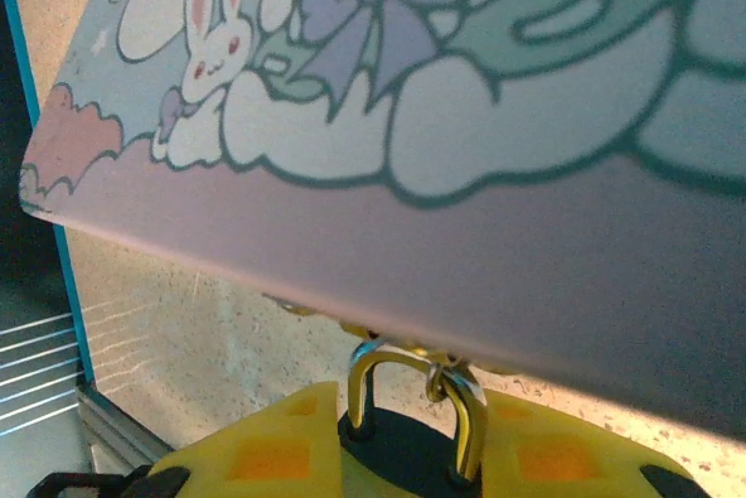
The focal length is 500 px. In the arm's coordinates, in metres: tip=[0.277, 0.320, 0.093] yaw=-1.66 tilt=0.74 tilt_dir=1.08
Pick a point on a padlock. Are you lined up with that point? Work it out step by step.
Padlock: at (410, 477)
Where the gripper would land if lowered vertically: (412, 414)
Offset right in the picture ≈ 0.011 m
Offset up in the picture ≈ 0.000 m
Picture right, in the arm's axes = (cos(yaw), sin(yaw)) = (cos(-1.66), sin(-1.66)) = (-0.089, -0.996)
Picture up, in the arm's axes = (-sin(yaw), cos(yaw)) = (0.996, -0.089)
Move = offset right * picture right + offset up * picture up = 0.011 * (-0.089, -0.996) + 0.000 * (0.996, -0.089) = (-0.001, -0.011) m
Target = tip + move = (0.277, 0.320) + (-0.001, -0.011) = (0.276, 0.309) m
Distance to move = sqrt((-0.001)^2 + (-0.011)^2) = 0.011 m
Lined up (within 0.02 m)? 0.011 < 0.02, so yes
